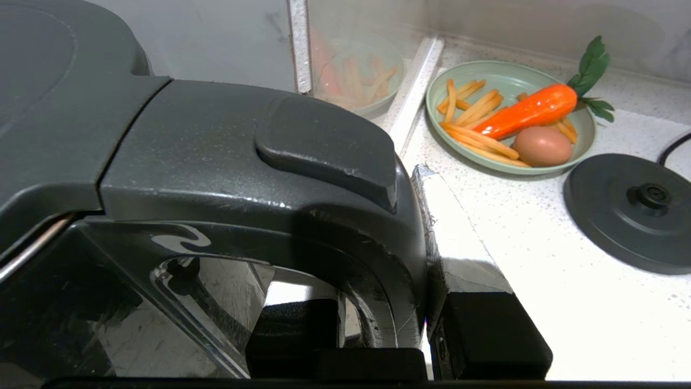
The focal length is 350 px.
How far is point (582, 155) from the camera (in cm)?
37.5
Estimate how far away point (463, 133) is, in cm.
39.9
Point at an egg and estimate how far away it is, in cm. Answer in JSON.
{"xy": [542, 146], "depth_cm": 37.0}
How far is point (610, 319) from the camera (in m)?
0.299
